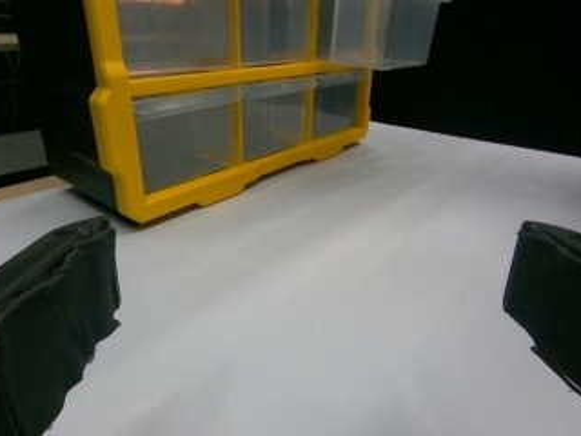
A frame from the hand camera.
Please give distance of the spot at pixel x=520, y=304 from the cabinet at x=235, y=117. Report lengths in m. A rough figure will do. 0.33 meters
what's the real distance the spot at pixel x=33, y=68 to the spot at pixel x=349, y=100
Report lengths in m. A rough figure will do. 0.37 meters
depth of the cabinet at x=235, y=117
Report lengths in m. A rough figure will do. 0.39 meters
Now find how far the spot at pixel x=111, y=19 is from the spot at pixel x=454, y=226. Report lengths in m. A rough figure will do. 0.32 meters
